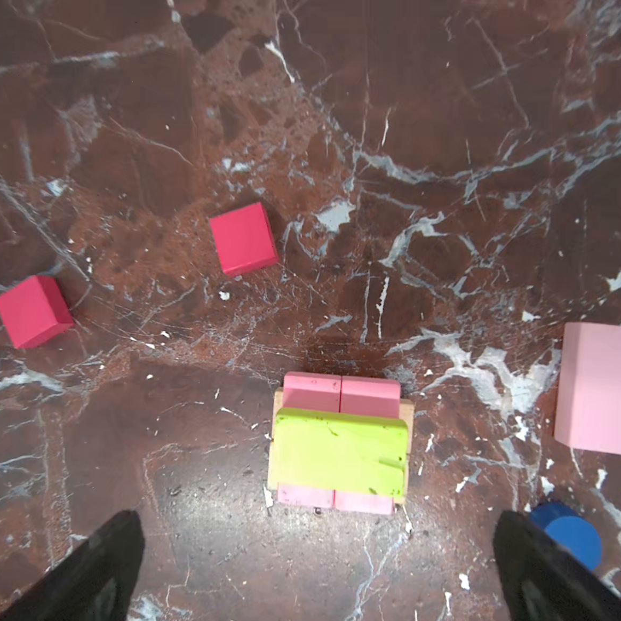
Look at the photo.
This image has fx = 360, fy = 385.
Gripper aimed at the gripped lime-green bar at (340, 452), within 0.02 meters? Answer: no
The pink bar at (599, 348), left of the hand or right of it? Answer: right
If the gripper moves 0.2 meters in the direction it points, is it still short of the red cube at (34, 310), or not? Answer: no
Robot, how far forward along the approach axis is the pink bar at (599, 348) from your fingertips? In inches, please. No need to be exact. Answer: 4 inches
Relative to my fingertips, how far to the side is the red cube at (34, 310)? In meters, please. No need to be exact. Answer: left by 0.16 meters
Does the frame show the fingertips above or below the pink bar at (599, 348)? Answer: below
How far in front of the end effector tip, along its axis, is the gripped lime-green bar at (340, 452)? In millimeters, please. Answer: 60 millimeters
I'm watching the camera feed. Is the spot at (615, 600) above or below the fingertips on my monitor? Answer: below
